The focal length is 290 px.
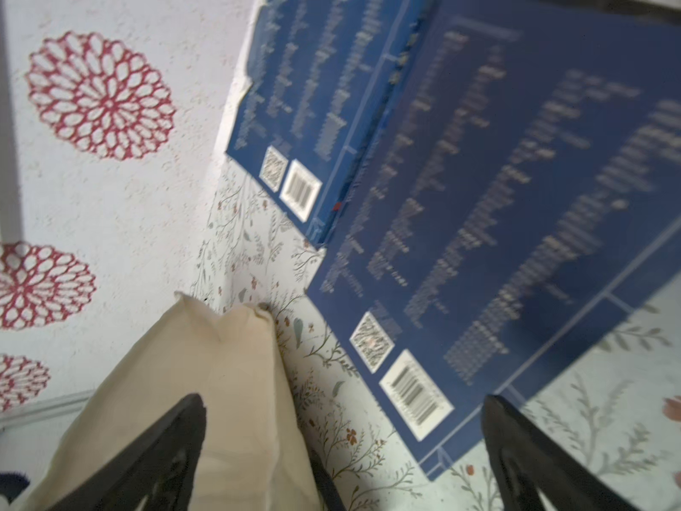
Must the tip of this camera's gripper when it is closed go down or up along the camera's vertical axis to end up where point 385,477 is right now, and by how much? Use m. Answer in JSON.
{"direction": "down", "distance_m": 0.119}

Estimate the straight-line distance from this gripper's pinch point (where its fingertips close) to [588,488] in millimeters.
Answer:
62

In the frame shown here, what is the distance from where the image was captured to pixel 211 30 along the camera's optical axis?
441 millimetres

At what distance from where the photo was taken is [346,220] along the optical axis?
7.45 inches

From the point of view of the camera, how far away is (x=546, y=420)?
0.152 meters

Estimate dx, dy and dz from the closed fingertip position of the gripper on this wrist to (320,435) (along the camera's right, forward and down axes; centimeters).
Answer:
(-2.2, 20.1, 12.3)

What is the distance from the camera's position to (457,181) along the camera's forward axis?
0.137 metres

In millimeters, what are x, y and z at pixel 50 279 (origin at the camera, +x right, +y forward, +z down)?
(-556, 555, 43)

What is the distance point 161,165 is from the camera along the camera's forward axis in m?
0.528

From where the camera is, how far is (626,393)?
0.129 metres

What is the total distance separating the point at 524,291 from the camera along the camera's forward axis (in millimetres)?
114

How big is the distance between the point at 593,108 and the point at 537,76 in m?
0.025

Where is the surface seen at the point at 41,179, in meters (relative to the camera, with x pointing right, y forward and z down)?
(-0.471, 0.453, -0.112)

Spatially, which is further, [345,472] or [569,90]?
[345,472]

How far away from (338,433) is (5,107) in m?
0.575

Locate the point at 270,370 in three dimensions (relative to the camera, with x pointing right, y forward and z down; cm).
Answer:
(-7.0, 28.7, 10.6)

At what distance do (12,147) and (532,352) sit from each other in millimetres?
651

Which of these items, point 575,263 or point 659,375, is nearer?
point 575,263

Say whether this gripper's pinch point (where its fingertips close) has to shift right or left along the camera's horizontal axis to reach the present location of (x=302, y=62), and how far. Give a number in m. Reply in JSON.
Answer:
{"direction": "left", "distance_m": 0.028}

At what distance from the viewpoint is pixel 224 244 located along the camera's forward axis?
51.5 cm

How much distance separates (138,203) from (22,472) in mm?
637

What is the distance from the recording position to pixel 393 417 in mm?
164

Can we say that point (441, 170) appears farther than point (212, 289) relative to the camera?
No

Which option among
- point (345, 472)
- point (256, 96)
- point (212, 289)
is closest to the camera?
point (256, 96)

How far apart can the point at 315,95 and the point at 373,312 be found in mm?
138

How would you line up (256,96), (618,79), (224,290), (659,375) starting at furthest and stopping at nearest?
1. (224,290)
2. (256,96)
3. (659,375)
4. (618,79)

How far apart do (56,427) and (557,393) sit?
41.63 inches
